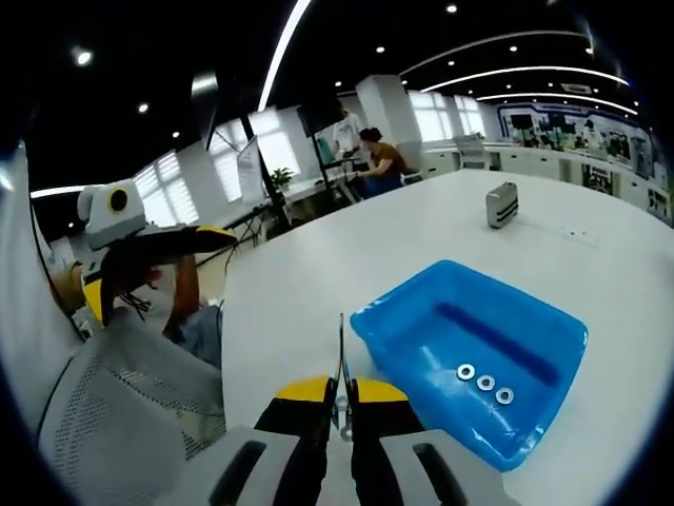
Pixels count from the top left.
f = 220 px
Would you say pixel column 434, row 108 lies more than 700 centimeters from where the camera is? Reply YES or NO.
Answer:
NO
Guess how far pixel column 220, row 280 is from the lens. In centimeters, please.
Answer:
270.2 centimeters
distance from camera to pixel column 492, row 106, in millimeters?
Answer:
4267 millimeters
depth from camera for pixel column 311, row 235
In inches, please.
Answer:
23.5 inches
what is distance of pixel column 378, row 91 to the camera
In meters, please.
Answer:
2.892 meters
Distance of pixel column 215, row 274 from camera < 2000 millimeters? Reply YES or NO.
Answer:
NO
